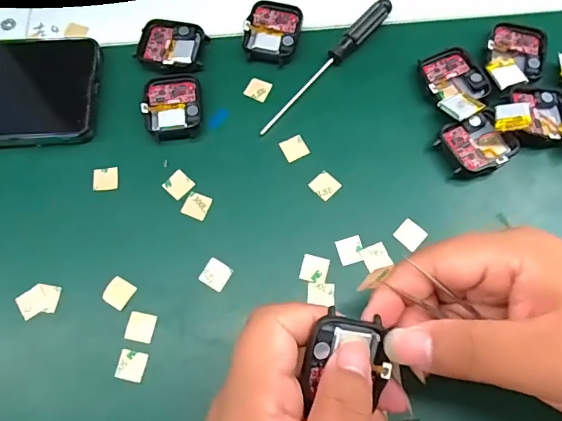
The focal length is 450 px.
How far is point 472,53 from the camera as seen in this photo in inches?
11.96

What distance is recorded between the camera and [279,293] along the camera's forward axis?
0.854ft

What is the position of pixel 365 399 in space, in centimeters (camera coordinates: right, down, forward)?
(3.4, 7.6, 18.1)

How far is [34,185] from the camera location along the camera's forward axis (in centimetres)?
28.5

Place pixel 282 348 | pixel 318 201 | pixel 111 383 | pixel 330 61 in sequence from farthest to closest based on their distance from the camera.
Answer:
pixel 330 61 > pixel 318 201 > pixel 111 383 > pixel 282 348

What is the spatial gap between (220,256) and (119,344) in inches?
2.92

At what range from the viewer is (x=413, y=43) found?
1.037 feet

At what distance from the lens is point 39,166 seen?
0.29m

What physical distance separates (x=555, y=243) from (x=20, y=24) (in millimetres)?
369

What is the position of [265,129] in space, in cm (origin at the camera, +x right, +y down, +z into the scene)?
(-1.0, -5.3, 29.6)

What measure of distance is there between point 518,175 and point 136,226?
0.790ft

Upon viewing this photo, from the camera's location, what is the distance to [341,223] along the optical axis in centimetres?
27.5

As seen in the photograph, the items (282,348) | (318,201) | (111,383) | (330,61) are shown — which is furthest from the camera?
(330,61)

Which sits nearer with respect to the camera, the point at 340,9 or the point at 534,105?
the point at 534,105

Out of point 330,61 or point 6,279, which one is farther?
point 330,61

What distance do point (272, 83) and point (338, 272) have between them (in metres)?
0.14

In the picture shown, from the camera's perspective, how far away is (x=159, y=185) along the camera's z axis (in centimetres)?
28.5

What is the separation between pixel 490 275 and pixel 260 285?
0.12 meters

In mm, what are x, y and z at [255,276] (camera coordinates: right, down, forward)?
(-15, 39, 265)

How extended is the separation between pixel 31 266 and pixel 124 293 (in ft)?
0.20

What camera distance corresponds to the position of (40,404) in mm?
248

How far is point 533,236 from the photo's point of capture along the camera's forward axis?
19.3cm

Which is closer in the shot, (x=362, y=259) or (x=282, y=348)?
(x=282, y=348)
